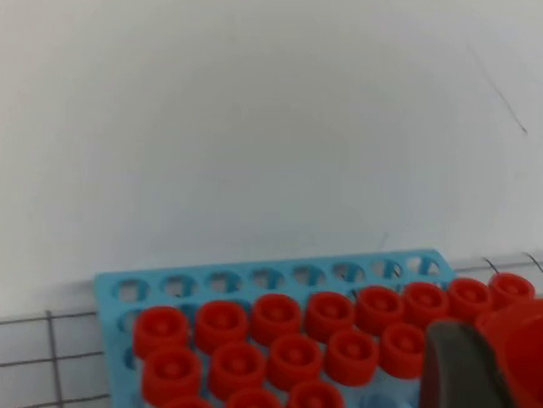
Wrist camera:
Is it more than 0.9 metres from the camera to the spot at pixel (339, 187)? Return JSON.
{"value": false}
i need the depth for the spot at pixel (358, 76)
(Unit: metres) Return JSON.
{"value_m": 0.542}
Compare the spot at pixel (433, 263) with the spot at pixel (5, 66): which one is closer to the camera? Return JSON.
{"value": "spot at pixel (5, 66)"}
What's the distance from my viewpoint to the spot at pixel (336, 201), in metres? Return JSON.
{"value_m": 0.600}
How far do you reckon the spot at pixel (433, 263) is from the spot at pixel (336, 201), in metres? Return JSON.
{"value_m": 0.089}
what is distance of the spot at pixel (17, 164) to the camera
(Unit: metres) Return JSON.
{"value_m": 0.502}
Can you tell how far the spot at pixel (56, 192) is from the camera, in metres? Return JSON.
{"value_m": 0.521}
